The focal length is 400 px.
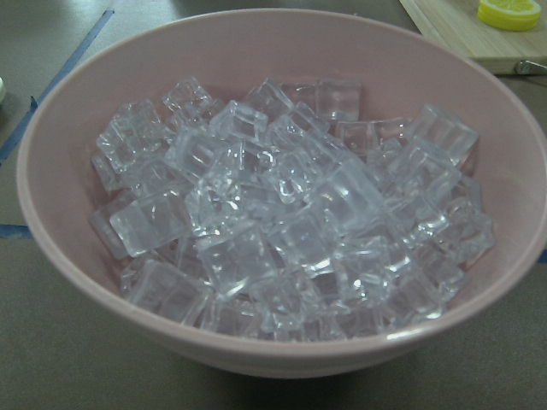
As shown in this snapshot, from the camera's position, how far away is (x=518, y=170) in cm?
16.1

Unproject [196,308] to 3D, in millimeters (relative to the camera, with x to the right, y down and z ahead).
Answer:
(-27, 36, 141)

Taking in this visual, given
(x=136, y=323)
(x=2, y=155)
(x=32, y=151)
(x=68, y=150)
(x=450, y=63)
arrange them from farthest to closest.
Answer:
(x=2, y=155) → (x=450, y=63) → (x=68, y=150) → (x=32, y=151) → (x=136, y=323)

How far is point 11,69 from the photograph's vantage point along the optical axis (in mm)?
367

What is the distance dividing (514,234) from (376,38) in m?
0.125

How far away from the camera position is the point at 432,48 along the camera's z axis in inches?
7.78

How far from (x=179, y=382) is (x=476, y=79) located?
0.644 feet

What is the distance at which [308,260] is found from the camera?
155 mm

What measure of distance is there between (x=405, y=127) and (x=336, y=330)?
125 millimetres

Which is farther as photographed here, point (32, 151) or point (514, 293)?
point (514, 293)

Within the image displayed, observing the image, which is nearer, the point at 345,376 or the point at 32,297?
the point at 345,376

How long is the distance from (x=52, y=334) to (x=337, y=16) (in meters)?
0.222

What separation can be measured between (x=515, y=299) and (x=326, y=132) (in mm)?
138

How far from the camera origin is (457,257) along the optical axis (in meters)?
0.156

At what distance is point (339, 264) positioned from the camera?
0.503 ft

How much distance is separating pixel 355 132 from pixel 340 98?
0.076ft

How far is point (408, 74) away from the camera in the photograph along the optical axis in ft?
0.693

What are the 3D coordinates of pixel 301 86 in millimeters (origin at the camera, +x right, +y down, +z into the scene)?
(16, -72, 236)

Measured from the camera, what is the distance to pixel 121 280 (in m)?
0.154

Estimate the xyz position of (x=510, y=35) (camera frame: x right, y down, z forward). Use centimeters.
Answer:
(23.8, -17.3, 39.7)

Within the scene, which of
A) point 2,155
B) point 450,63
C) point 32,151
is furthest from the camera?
point 2,155

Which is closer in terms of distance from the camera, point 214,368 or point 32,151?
point 32,151

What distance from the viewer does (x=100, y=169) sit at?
18.4 cm
